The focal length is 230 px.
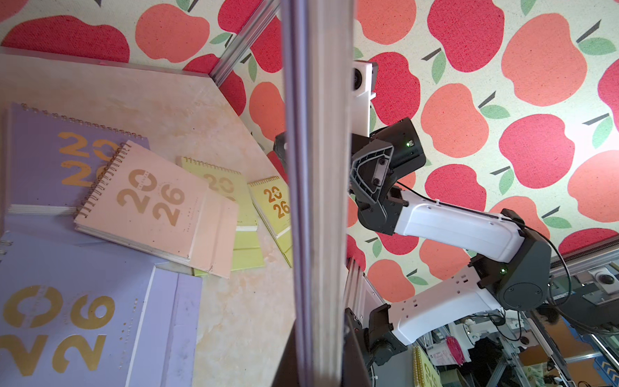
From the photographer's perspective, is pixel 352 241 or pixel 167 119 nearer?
pixel 167 119

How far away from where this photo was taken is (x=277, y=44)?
69.3 centimetres

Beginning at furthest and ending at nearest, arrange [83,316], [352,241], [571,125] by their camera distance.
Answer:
1. [352,241]
2. [571,125]
3. [83,316]

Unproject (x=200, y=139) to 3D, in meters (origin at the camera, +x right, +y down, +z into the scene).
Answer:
(-0.248, -0.116, 0.541)

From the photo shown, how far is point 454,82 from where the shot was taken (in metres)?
0.59

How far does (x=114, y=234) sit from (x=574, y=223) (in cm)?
100.6

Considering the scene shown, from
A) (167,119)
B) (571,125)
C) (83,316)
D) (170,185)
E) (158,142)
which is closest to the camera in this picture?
(83,316)

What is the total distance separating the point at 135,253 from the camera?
1.064ft

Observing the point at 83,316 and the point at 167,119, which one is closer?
the point at 83,316

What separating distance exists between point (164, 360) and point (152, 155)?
28.1cm

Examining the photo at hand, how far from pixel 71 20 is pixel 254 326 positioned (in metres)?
0.56

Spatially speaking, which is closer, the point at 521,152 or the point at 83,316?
the point at 83,316

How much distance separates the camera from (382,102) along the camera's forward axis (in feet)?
2.15

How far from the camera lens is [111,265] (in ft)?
0.94

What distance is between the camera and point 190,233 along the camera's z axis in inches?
14.79

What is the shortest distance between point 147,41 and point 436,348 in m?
1.28

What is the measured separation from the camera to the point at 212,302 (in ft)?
1.22

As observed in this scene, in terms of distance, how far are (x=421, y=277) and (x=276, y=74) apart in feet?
2.56

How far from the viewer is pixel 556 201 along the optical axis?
0.61m

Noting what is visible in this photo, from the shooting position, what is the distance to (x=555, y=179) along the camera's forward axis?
0.59 meters

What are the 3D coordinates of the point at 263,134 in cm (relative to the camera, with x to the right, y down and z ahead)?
(-15.6, -18.8, 79.8)

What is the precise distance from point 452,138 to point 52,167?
0.79 m

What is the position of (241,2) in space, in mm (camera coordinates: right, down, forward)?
(-173, -455, 601)
